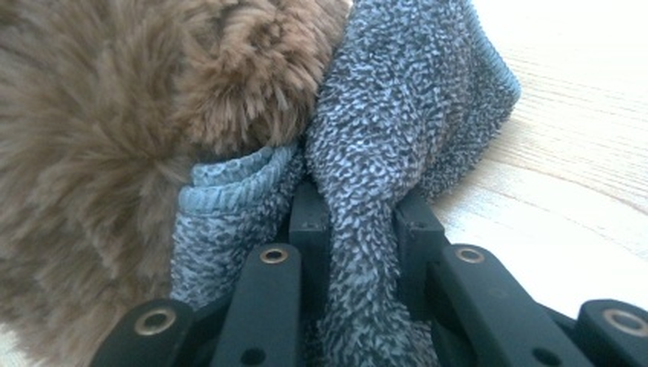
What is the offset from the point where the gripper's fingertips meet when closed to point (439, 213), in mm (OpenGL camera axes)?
(31, -4, 0)

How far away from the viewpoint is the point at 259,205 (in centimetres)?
8.1

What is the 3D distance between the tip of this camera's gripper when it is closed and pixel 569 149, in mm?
84

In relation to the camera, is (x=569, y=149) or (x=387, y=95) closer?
(x=387, y=95)

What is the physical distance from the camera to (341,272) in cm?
7.5

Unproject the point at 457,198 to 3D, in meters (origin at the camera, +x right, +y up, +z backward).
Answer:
(0.046, -0.005, -0.115)

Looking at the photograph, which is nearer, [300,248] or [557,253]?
[300,248]

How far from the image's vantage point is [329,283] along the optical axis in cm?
7.6

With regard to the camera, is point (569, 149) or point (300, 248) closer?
point (300, 248)

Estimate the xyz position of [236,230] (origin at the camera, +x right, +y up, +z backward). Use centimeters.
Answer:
(-2.1, -1.1, -7.9)

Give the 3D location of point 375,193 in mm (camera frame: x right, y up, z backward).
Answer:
(12, -2, -78)

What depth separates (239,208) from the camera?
7.9cm

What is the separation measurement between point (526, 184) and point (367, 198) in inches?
2.98

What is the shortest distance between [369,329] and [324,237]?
2.2cm

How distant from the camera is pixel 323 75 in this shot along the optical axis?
85 millimetres

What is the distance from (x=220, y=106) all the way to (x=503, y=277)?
71 mm

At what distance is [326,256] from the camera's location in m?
0.075

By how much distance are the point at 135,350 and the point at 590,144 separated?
0.148m

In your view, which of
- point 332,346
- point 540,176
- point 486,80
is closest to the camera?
point 332,346

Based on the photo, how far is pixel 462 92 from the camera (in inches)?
3.62

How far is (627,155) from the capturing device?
113mm

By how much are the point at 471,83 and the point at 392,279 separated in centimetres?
6.2

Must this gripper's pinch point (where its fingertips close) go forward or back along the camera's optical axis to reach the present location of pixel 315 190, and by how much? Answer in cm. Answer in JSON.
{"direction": "back", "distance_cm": 2.3}

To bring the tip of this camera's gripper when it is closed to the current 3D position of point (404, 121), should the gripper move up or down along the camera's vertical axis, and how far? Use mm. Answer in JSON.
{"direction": "up", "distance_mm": 22}

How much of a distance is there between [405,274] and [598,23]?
0.482 ft

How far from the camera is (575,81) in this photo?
0.431 feet

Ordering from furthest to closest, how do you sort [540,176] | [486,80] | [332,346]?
1. [540,176]
2. [486,80]
3. [332,346]
